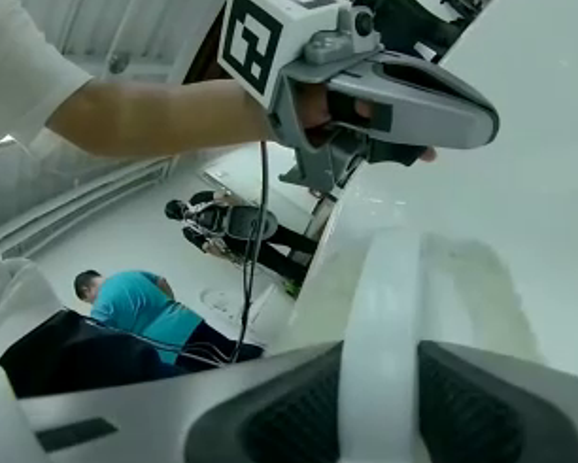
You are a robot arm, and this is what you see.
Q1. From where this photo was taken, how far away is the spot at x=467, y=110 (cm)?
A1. 13.4 centimeters

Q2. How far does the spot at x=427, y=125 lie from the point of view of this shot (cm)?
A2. 14.8 centimeters

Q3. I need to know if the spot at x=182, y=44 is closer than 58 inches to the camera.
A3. No

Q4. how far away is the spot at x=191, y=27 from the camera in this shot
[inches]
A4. 104.9 inches

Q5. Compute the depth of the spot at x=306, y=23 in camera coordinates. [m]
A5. 0.162 meters

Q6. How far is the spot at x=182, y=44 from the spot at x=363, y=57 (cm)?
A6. 340.4 centimeters

